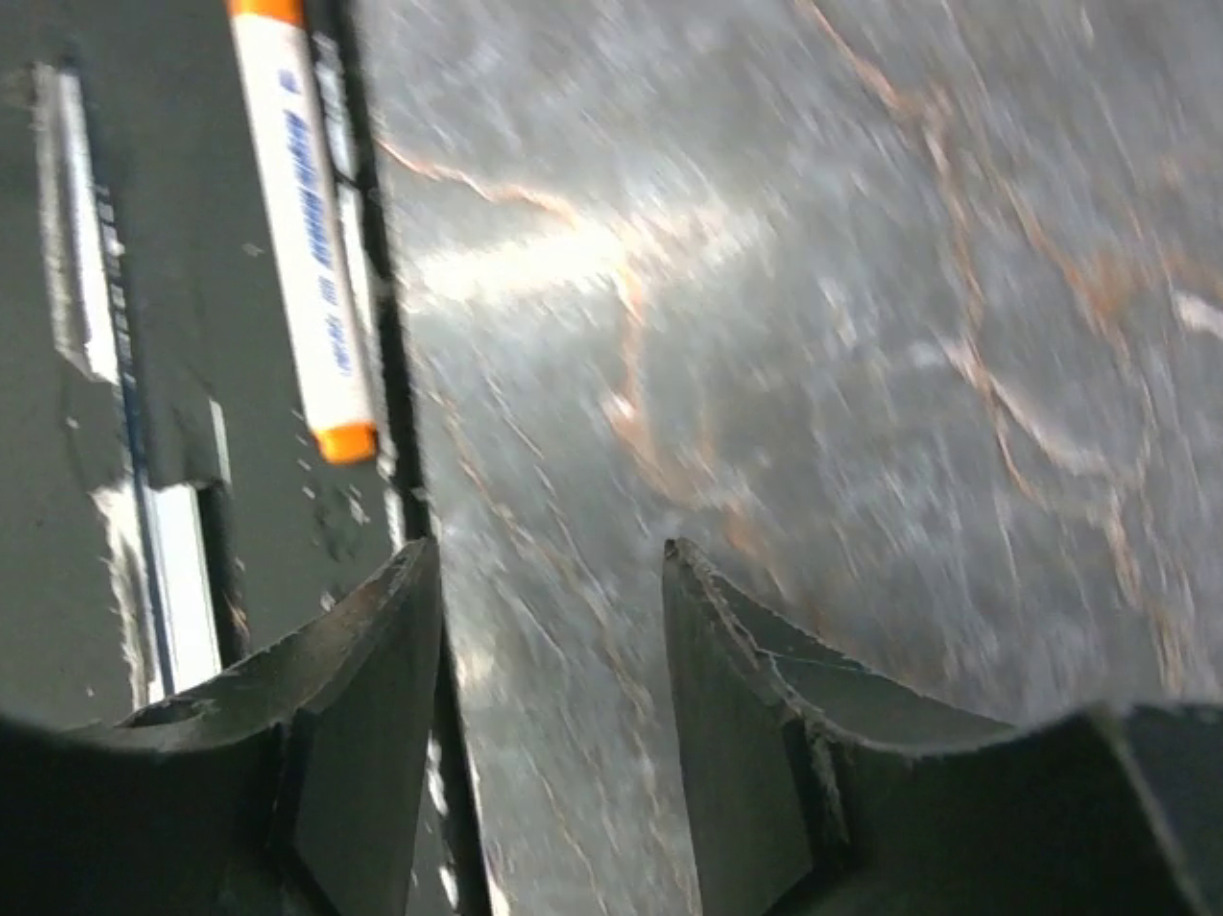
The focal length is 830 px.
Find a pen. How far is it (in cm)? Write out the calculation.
Pixel: (290, 85)
Opposite edges: (271, 235), (337, 223)
Apparent size = sqrt((337 - 271)^2 + (235 - 223)^2) = 67 px
Actual size: about 1.4 cm
Distance = focal length * actual size / apparent size = 830 * 1.4 / 67 = 17.3 cm
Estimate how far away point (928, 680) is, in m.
0.159
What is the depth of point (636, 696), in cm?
17.0
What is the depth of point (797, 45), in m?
0.161
